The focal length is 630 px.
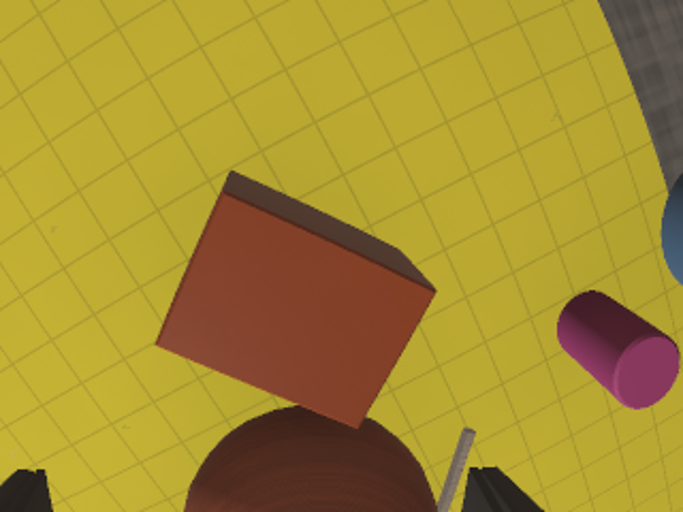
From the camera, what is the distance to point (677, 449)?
203mm

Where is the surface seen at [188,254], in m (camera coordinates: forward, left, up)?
(0.165, 0.040, 0.001)

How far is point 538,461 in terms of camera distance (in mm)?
195

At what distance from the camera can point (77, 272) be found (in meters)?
0.162

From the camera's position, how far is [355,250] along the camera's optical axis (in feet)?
0.426

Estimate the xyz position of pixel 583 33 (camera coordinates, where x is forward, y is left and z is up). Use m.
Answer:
(0.163, -0.068, 0.064)

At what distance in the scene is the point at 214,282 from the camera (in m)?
0.127

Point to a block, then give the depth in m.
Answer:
(295,301), 0.130 m

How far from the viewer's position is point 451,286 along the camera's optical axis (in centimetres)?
17.6

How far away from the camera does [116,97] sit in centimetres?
15.2

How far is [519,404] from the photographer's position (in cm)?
18.9
